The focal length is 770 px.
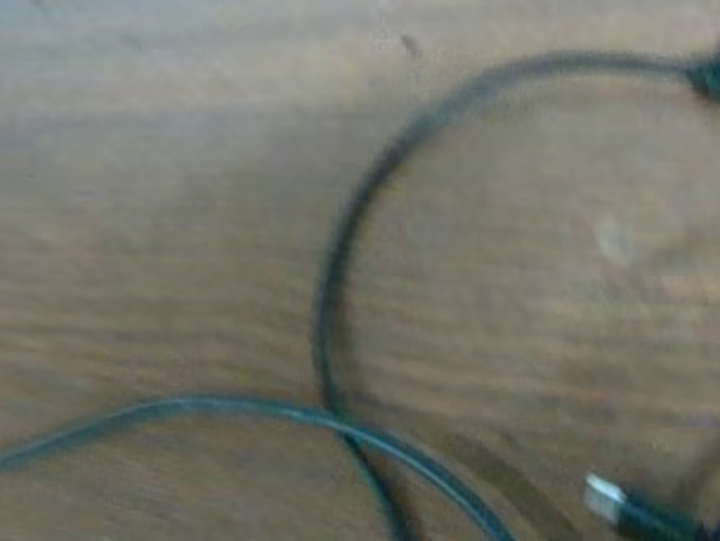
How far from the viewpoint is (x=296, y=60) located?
0.270 meters

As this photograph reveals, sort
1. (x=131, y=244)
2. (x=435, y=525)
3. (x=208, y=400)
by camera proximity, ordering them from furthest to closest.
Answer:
(x=131, y=244), (x=208, y=400), (x=435, y=525)

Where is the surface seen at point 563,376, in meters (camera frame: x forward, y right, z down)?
(0.169, 0.046, 0.024)

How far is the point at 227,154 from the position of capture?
0.836 ft

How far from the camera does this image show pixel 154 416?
205mm

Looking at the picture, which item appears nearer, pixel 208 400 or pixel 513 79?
pixel 208 400

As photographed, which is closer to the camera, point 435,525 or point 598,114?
point 435,525

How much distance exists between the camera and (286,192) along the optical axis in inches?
9.25

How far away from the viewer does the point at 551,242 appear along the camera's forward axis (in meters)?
0.190

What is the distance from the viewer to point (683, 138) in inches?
7.63

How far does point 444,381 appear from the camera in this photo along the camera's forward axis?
7.06 inches

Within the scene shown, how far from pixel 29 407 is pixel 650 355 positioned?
0.560 feet

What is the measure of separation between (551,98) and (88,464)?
6.36 inches

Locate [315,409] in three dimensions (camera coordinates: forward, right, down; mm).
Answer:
(187, -11, 34)

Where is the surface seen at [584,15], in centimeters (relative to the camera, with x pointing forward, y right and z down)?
(23.2, 6.8, -7.6)

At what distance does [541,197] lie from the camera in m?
0.199

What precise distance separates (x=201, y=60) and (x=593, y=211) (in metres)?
0.165

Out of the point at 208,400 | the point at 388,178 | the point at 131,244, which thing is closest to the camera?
the point at 208,400

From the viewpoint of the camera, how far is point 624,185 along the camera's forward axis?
0.192 m

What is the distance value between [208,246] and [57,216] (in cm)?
6.9

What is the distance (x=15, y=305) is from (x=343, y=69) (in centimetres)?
13.1

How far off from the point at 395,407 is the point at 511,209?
6.1 centimetres
